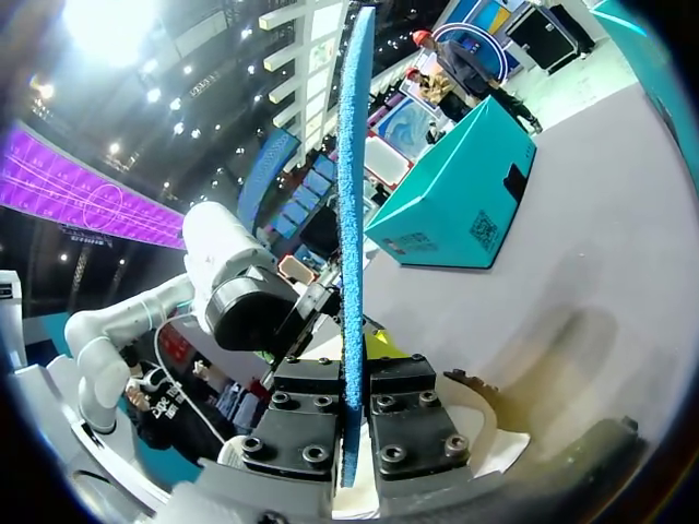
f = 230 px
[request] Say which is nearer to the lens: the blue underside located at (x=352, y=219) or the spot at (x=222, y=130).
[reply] The closer one is the blue underside located at (x=352, y=219).
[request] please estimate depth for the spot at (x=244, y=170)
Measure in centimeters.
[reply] I'd estimate 710.1cm.
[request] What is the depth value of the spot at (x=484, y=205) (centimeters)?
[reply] 28.5cm from the camera.
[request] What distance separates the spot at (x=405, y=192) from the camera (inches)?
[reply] About 25.7in from the camera.
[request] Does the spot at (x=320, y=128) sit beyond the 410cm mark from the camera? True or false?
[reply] True
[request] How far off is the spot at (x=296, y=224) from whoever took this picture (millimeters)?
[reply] It's about 7719mm away.
